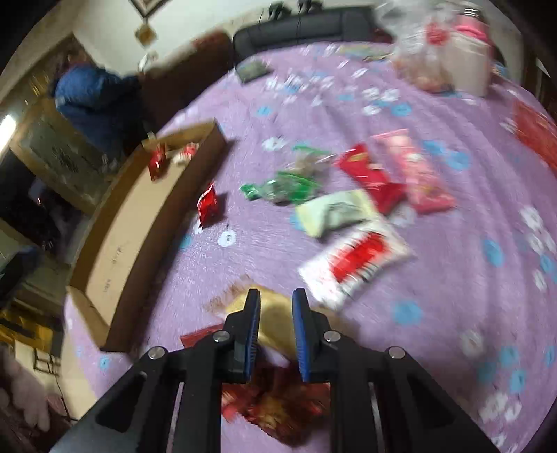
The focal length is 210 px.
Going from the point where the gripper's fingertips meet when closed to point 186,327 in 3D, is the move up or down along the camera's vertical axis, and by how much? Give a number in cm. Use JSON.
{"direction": "down", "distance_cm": 3.9}

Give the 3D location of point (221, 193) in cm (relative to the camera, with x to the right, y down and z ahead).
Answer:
(-5.8, -5.1, 22.5)

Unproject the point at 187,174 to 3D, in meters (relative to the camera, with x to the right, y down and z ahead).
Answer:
(-0.097, -0.074, 0.218)

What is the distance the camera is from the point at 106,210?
292 millimetres

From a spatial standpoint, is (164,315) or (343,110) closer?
(164,315)

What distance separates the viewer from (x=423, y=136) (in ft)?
0.539

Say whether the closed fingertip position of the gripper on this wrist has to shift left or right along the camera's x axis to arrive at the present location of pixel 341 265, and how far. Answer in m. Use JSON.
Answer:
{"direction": "right", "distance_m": 0.044}

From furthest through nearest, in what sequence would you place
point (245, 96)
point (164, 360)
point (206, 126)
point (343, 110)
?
point (245, 96), point (206, 126), point (343, 110), point (164, 360)

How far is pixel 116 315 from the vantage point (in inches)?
6.13

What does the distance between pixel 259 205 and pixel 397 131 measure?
0.513 feet

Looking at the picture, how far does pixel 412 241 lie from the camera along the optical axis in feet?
0.438

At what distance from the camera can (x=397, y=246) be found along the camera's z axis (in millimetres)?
128

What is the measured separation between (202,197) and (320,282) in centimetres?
14.3

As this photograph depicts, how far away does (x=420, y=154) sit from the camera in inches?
5.54

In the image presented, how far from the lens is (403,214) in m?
0.144

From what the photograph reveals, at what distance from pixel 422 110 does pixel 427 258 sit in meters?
0.191

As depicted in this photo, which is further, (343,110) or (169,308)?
(343,110)

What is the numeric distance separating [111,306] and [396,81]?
0.517 meters

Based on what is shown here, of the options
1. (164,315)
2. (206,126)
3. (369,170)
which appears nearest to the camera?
(369,170)

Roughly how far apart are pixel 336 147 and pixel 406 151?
7.3 cm

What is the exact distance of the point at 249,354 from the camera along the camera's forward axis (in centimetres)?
6.6

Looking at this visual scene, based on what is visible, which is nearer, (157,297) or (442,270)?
(442,270)

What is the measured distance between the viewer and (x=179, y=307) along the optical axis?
0.178 meters

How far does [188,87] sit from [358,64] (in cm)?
130.8

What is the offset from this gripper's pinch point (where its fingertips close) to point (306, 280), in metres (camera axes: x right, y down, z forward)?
(0.021, -0.008, 0.019)

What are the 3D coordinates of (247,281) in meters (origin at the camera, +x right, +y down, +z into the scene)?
(-0.021, 0.032, 0.167)

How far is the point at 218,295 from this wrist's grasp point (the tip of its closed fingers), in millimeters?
63
